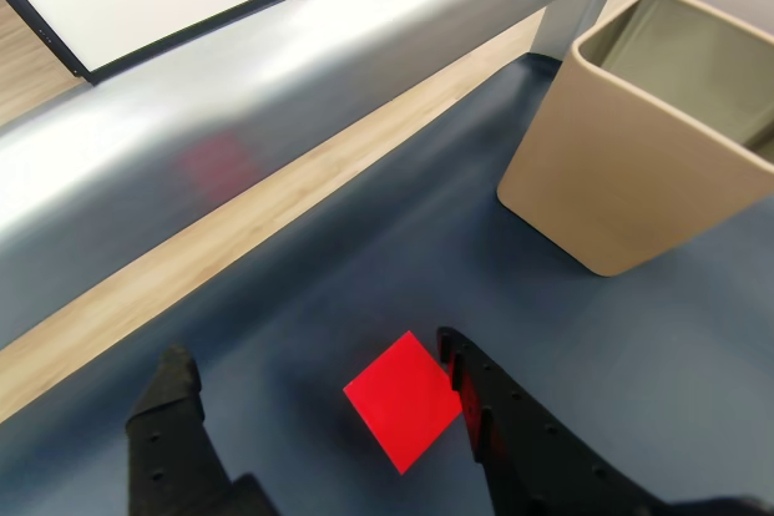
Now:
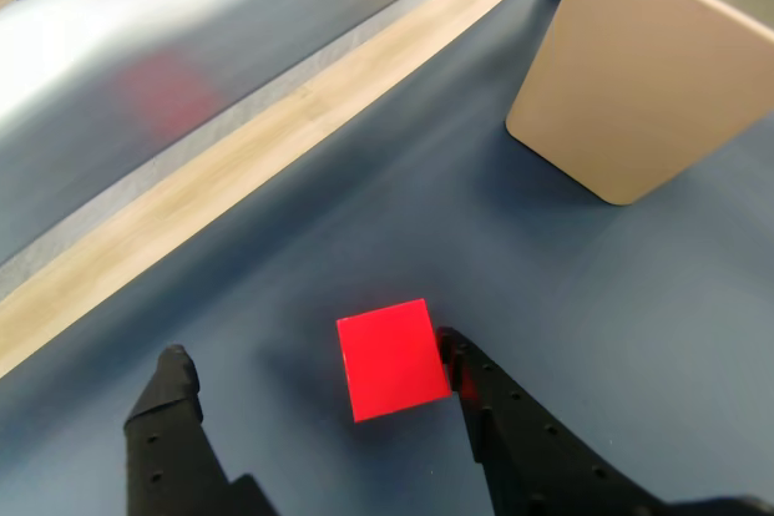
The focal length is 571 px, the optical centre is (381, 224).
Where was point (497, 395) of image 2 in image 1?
on the gripper
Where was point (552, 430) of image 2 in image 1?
on the gripper
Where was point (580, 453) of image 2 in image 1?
on the gripper
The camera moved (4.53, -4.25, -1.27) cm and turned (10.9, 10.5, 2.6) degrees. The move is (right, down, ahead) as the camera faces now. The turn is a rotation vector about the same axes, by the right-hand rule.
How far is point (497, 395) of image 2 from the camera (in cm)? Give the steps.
Same point in image 1: it moves with the camera, so can't triangulate
Depth ≈ 10.6 cm
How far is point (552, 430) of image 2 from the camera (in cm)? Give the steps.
Same point in image 1: it moves with the camera, so can't triangulate
Depth ≈ 9.2 cm
